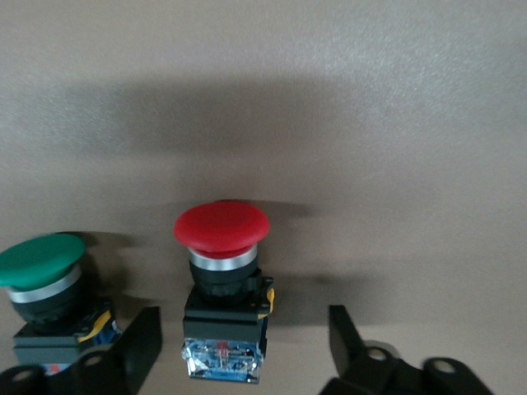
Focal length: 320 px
> how far r the fingers from the green button @ (41, 266)
A rough figure will do.
10 cm
> In the tool frame, what is the left/right and up/down move toward the red button @ (222, 228)? A rough figure will do.
left by 1 cm and up by 5 cm
